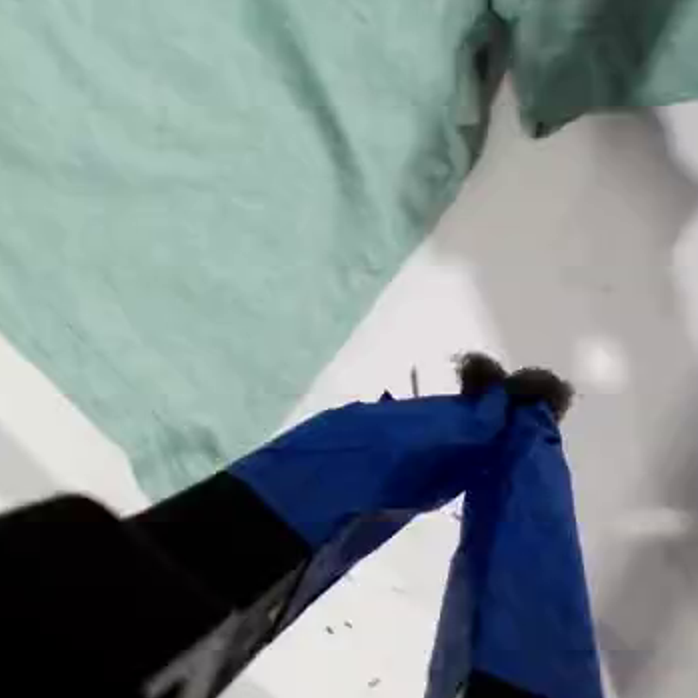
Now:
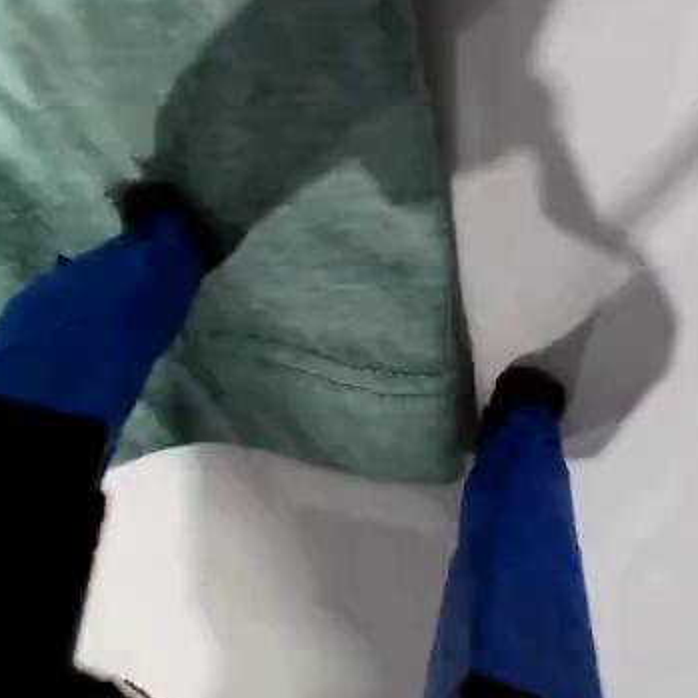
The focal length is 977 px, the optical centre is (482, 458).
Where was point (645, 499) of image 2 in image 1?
out of view
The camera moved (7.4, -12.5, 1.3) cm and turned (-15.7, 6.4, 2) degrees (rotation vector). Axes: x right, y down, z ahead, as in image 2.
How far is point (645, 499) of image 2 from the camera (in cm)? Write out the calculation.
Match in image 1: out of view, so can't triangulate
Estimated depth ~ 19.8 cm
